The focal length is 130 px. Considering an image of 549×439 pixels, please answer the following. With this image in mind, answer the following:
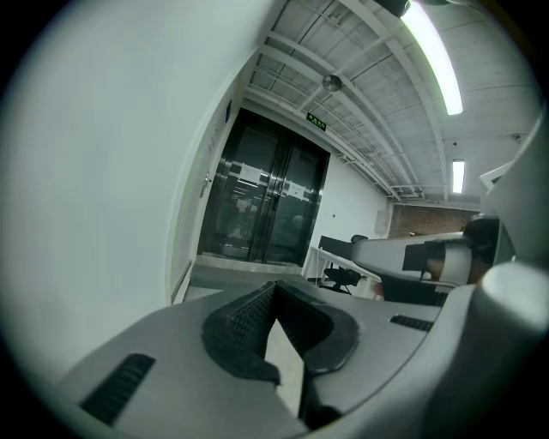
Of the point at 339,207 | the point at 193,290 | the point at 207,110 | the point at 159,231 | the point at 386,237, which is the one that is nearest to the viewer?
the point at 159,231

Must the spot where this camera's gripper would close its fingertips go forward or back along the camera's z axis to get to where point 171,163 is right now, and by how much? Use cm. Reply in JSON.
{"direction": "forward", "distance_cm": 31.8}

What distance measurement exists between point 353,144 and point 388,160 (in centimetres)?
89.4

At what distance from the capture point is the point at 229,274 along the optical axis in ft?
5.913

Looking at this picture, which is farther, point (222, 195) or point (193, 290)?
point (222, 195)

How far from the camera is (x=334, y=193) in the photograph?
252.1cm

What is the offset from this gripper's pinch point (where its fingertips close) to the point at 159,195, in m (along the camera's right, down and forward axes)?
(-0.453, -0.146, 0.288)

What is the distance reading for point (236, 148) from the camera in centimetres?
186.1

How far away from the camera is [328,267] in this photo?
2.516 m

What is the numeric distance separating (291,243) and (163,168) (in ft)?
7.379

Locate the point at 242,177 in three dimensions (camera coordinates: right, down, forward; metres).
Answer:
(-0.500, -0.663, 1.954)

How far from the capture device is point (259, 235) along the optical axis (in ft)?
7.059

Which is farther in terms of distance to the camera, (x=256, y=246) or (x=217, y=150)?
(x=256, y=246)

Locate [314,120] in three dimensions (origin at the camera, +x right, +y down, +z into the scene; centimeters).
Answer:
(53.7, -130.9, 142.5)

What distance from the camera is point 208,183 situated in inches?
55.73

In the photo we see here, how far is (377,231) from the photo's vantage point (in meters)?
3.235

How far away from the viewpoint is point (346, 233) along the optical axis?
277.9 cm

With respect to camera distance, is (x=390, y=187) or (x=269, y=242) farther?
(x=390, y=187)

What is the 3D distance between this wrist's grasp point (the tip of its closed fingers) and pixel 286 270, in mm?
2380

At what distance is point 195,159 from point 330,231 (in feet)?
8.604

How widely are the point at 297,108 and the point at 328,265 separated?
9.470ft

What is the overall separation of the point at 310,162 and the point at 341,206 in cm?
117.0

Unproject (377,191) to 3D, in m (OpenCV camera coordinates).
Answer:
(3.069, -0.804, 3.161)

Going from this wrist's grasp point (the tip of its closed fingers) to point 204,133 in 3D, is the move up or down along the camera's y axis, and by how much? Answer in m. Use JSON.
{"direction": "up", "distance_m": 0.520}

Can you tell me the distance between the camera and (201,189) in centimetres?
127.6

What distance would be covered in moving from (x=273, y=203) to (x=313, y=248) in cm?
113.5

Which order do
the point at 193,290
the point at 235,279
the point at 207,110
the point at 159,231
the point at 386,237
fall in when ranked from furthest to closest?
the point at 386,237, the point at 235,279, the point at 193,290, the point at 207,110, the point at 159,231
